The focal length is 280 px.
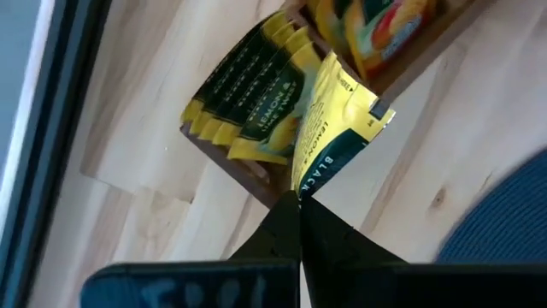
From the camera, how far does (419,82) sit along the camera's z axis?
198mm

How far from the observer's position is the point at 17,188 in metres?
0.191

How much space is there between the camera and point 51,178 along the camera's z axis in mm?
198

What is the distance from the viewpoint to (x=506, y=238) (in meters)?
0.226

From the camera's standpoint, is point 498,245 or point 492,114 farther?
point 498,245

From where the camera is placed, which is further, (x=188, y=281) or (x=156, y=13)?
(x=156, y=13)

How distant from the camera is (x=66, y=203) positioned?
21.3 cm

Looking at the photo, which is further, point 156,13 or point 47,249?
point 47,249

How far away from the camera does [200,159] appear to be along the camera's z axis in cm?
20.8

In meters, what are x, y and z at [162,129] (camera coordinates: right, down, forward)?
(-0.083, -0.020, 0.202)

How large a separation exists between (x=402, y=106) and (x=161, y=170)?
0.186 metres

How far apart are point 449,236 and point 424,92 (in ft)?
0.397

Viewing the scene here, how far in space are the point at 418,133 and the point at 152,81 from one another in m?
0.198

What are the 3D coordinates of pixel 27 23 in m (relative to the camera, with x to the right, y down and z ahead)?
(-0.158, -0.085, 0.175)

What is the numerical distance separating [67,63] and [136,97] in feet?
0.142

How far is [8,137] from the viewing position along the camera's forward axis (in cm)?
19.1

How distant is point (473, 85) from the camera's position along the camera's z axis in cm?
20.0
